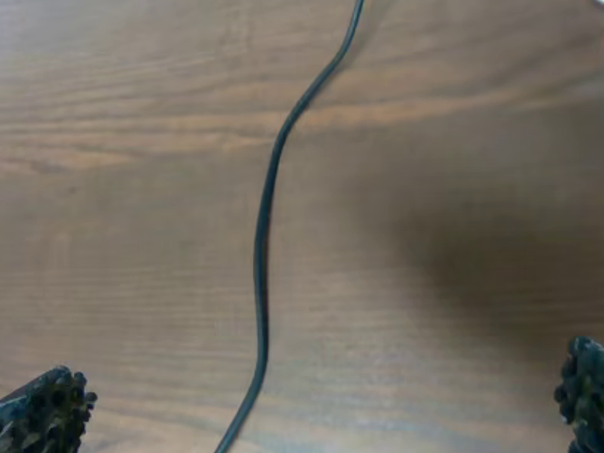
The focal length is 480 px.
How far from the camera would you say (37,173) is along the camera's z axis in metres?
0.37

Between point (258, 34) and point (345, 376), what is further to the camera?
point (258, 34)

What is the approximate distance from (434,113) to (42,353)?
284mm

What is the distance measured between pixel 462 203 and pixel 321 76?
0.12 m

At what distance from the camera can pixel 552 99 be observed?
25.9cm

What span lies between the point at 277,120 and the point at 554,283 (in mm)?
187

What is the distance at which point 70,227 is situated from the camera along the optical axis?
0.34 m

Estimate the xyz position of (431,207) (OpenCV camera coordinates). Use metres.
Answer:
(0.070, -0.010, 0.259)

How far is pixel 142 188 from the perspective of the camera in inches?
12.89

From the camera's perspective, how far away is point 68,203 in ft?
1.13

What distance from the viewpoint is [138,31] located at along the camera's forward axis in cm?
39.0

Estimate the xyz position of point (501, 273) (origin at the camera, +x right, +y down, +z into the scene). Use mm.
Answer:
(98, 23, 236)

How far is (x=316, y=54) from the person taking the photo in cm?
32.3

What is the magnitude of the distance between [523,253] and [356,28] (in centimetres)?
18.1

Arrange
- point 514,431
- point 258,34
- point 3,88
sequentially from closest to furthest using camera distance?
1. point 514,431
2. point 258,34
3. point 3,88

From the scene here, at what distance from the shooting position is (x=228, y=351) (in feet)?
0.87

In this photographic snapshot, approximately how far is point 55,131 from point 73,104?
1.01 inches

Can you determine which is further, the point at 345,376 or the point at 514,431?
the point at 345,376

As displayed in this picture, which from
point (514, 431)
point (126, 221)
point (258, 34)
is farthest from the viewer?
point (258, 34)

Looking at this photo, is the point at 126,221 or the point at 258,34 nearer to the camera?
the point at 126,221

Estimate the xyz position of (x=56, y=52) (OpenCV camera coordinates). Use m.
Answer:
(-0.213, -0.152, 0.415)

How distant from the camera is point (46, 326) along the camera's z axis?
312mm

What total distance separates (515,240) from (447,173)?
0.05 meters
